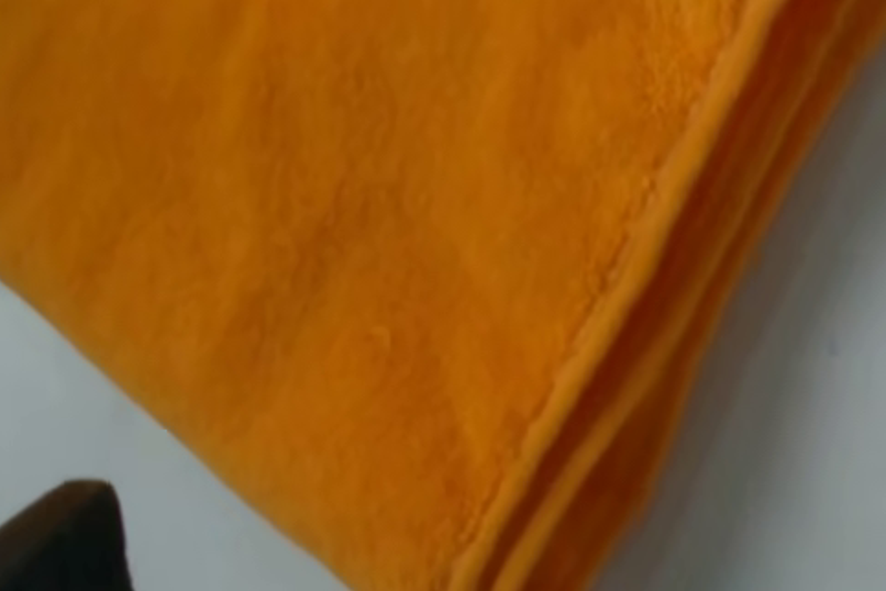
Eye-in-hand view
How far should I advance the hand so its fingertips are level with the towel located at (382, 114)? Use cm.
Looks like 10.6 centimetres.
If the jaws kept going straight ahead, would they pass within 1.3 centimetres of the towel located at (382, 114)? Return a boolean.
False
